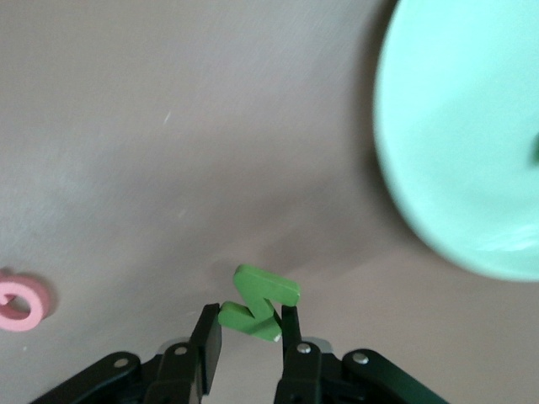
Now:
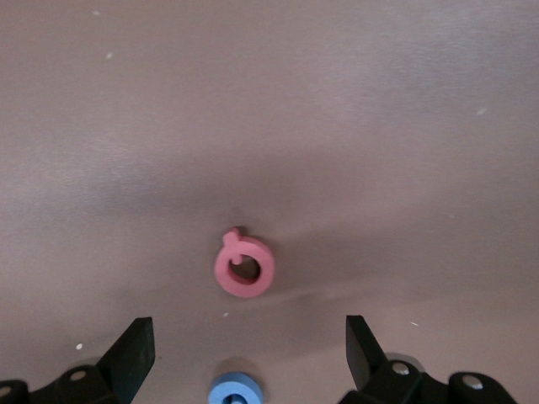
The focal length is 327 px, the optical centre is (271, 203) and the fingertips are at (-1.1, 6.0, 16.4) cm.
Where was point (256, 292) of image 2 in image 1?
[32, 324]
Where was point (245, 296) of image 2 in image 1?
[23, 330]
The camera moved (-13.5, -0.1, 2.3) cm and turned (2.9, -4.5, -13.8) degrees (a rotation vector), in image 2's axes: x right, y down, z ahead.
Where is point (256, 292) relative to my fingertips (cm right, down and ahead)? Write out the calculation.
Match in image 1: (32, 324)
Lens distortion: small
With the camera's turn undone = (32, 324) rotated by (-2.9, 4.5, 13.8) degrees = (43, 280)
Disparity in x = 43 − 256 = -213 px
Pixels from centre = 43 − 271 = -228 px
Depth = (focal length × move right − pixels from centre × move ahead) / disparity = (327 × (-13.5) − (-228) × 2.3) / (-213) = (-4414.5 − (-524.4)) / (-213) = -3890.1 / (-213) = 18.3 cm
Right of the camera = (x − centre x) × depth / focal length = (256 − 271) × 18.3 / 327 = -0.8 cm
Down from the camera = (y − centre y) × depth / focal length = (292 − 203) × 18.3 / 327 = 5.0 cm
Offset = (right, down, depth) − fingertips = (-0.8, 5.0, 18.3) − (-1.1, 6.0, 16.4) = (0.3, -1.0, 1.9) cm
Would closing now pinch that exact spot? no
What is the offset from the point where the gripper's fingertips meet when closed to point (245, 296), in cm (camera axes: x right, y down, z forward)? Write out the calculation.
Match in image 1: (23, 330)
Lens distortion: small
With the camera's turn undone = (23, 330) rotated by (-2.9, 4.5, 13.8) degrees = (34, 284)
Disparity in x = 34 − 245 = -211 px
Pixels from centre = 34 − 271 = -237 px
Depth = (focal length × move right − pixels from centre × move ahead) / disparity = (327 × (-13.5) − (-237) × 2.3) / (-211) = (-4414.5 − (-545.1)) / (-211) = -3869.4 / (-211) = 18.3 cm
Right of the camera = (x − centre x) × depth / focal length = (245 − 271) × 18.3 / 327 = -1.5 cm
Down from the camera = (y − centre y) × depth / focal length = (296 − 203) × 18.3 / 327 = 5.2 cm
Offset = (right, down, depth) − fingertips = (-1.5, 5.2, 18.3) − (-1.1, 6.0, 16.4) = (-0.4, -0.8, 1.9) cm
Would closing now pinch that exact spot? no
